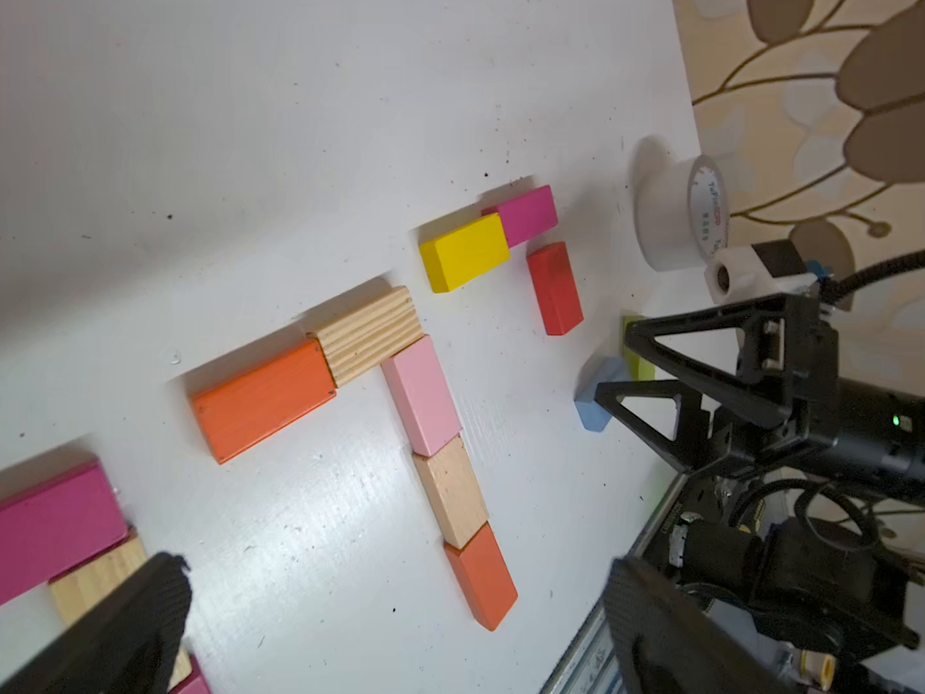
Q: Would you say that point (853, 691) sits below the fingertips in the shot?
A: yes
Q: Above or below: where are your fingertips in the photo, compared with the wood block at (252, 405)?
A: below
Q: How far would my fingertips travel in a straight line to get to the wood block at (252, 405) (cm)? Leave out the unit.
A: 11.8
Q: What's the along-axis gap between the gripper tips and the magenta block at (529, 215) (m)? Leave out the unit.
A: 0.240
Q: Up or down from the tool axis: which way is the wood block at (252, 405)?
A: down
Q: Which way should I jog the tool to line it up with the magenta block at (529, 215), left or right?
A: right
